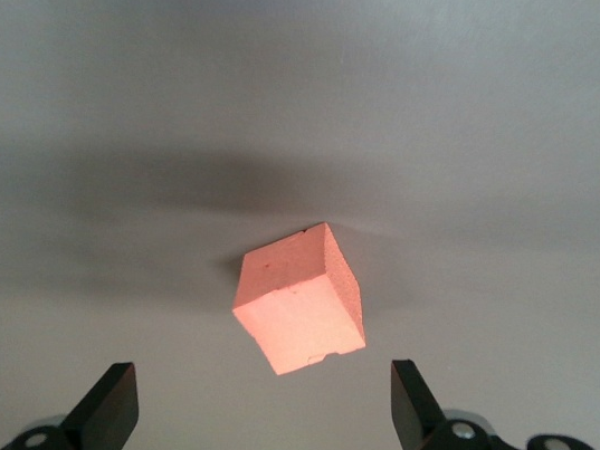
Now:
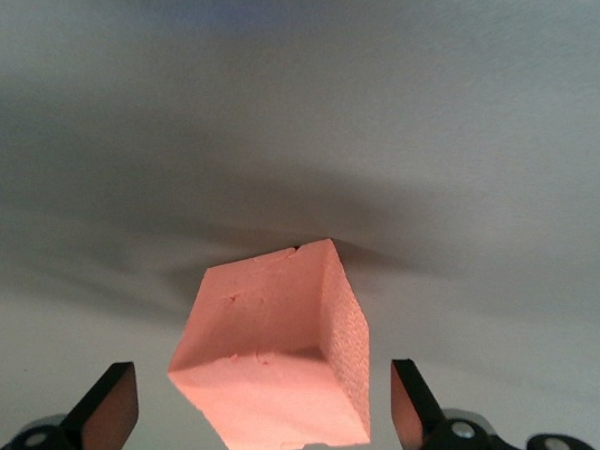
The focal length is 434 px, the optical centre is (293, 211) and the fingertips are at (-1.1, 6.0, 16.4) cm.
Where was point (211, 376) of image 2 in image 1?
[260, 307]
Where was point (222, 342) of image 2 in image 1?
[265, 287]
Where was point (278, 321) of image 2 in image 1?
[299, 269]
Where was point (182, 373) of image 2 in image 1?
[241, 308]
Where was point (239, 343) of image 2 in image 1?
[276, 285]
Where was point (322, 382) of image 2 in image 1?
[330, 302]
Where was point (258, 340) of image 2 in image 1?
[288, 282]
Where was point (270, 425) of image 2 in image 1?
[300, 342]
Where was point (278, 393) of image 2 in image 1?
[303, 314]
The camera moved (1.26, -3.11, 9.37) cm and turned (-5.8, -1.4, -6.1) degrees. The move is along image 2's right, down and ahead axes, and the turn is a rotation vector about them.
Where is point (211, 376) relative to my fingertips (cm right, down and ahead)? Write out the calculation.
Match in image 1: (260, 307)
Lens distortion: small
Without the rotation = (260, 307) rotated by (5.8, 1.4, 6.1) degrees = (264, 258)
Shift in y = 258 - 376 = -118 px
Pixels from centre = 258 - 211 = 47 px
Depth = (focal length × move down - pixels from centre × move ahead) / shift = (434 × (-3.11) - 47 × 9.37) / (-118) = (-1349.74 - 440.39) / (-118) = -1790.13 / (-118) = 15.2 cm
Right of the camera = (x - centre x) × depth / focal length = (211 - 293) × 15.2 / 434 = -2.9 cm
Down from the camera = (y - centre y) × depth / focal length = (376 - 211) × 15.2 / 434 = 5.8 cm
From the fingertips = (right, down, depth) - fingertips = (-2.9, 5.8, 15.2) - (-1.1, 6.0, 16.4) = (-1.8, -0.2, -1.2) cm
Between the fingers? yes
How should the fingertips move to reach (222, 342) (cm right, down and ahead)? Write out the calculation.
Match in image 1: (265, 287)
Lens distortion: small
Without the rotation = (265, 287) rotated by (5.8, 1.4, 6.1) degrees = (270, 240)
Shift in y = 240 - 342 = -102 px
Pixels from centre = 240 - 211 = 29 px
Depth = (focal length × move down - pixels from centre × move ahead) / shift = (434 × (-3.11) - 29 × 9.37) / (-102) = (-1349.74 - 271.73) / (-102) = -1621.47 / (-102) = 15.9 cm
Right of the camera = (x - centre x) × depth / focal length = (222 - 293) × 15.9 / 434 = -2.6 cm
Down from the camera = (y - centre y) × depth / focal length = (342 - 211) × 15.9 / 434 = 4.8 cm
From the fingertips = (right, down, depth) - fingertips = (-2.6, 4.8, 15.9) - (-1.1, 6.0, 16.4) = (-1.5, -1.2, -0.5) cm
Between the fingers? maybe
